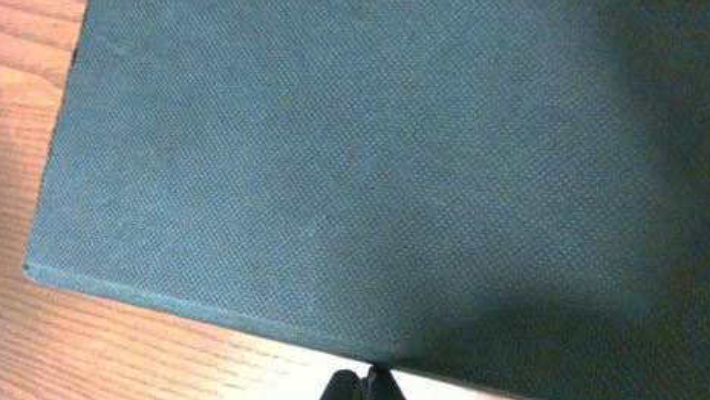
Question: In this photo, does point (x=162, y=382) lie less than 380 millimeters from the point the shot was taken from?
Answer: Yes.

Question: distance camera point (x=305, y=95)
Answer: Approximately 99 millimeters.

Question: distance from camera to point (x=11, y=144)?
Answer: Approximately 234 millimeters.

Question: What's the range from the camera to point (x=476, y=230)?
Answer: Approximately 90 millimeters.

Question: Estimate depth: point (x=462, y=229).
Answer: Approximately 90 millimeters.

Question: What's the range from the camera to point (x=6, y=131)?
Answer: Approximately 237 millimeters.

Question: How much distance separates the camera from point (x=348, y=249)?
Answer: Approximately 93 millimeters.

